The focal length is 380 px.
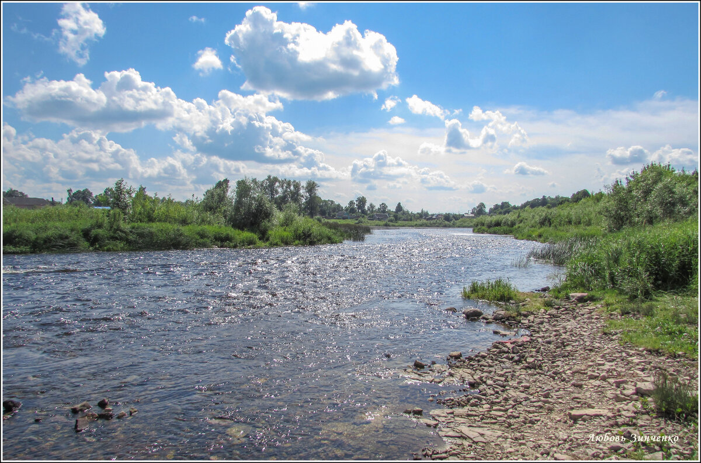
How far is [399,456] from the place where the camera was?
6.21 metres

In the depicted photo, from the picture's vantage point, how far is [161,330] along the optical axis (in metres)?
12.7

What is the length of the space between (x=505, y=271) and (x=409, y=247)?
22512 mm

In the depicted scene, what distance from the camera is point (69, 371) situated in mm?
9344

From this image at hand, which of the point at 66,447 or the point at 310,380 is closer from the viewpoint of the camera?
the point at 66,447

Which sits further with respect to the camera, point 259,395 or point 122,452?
point 259,395

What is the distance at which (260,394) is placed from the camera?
8.31 metres

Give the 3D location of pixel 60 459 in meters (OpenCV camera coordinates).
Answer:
(-4.71, 3.70, 6.16)

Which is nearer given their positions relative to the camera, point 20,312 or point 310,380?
point 310,380

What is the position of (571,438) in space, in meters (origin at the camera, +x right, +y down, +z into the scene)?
(3.56, 3.33, 6.12)

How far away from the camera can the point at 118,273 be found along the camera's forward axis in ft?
78.4

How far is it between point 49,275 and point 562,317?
2667cm

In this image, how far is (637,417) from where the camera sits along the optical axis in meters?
6.28

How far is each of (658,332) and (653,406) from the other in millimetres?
4244

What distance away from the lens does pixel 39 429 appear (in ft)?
22.7

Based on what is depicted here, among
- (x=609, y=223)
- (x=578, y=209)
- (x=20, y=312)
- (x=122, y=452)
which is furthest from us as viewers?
(x=578, y=209)

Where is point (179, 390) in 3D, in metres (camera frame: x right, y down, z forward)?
(-3.81, 3.53, 8.44)

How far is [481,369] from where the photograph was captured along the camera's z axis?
9.31m

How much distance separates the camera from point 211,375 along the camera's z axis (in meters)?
9.27

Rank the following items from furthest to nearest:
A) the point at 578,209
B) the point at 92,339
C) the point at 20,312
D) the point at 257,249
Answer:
the point at 578,209 → the point at 257,249 → the point at 20,312 → the point at 92,339

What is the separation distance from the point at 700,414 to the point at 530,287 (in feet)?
53.4

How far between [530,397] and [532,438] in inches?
61.0

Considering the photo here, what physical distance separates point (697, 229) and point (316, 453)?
1519 cm
